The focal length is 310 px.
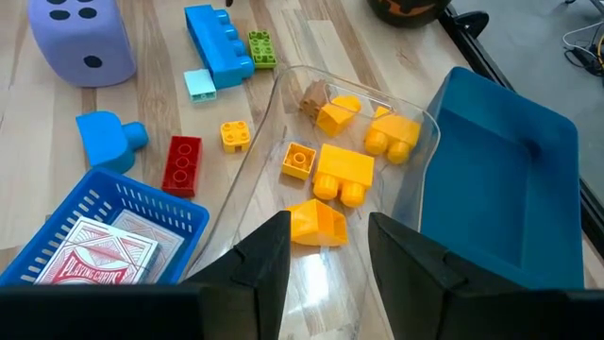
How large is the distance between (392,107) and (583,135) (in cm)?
242.9

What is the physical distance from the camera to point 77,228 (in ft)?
0.789

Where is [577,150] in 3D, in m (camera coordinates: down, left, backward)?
(-0.029, -0.350, -0.387)

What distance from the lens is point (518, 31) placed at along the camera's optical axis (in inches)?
98.91

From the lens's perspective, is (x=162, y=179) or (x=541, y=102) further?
(x=541, y=102)

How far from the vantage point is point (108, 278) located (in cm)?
22.8

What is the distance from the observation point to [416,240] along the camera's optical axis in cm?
8.1

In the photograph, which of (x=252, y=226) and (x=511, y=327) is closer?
(x=511, y=327)

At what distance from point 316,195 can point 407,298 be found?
27.0cm

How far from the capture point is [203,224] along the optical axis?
264 millimetres

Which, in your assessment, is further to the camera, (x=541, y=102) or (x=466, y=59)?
(x=541, y=102)

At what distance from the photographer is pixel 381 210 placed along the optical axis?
371 mm

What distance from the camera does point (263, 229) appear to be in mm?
88

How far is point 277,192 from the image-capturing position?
355mm

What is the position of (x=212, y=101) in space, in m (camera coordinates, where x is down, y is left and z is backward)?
(-0.093, 0.116, -0.398)

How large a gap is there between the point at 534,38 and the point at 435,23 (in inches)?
104.87

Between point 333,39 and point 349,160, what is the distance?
0.260 metres

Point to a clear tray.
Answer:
[282, 94]
